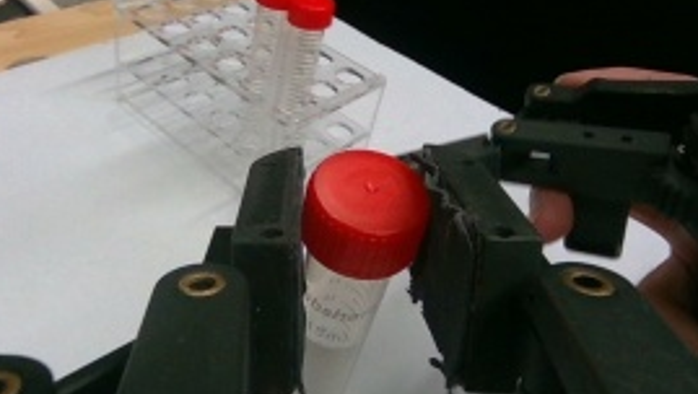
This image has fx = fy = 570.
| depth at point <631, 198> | 170 millimetres. |
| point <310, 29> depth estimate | 254 millimetres. |
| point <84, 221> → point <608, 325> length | 287 millimetres. |
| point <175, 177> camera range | 332 millimetres. |
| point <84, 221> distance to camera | 292 millimetres. |
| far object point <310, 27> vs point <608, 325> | Point <310, 27>. |
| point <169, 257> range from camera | 288 millimetres. |
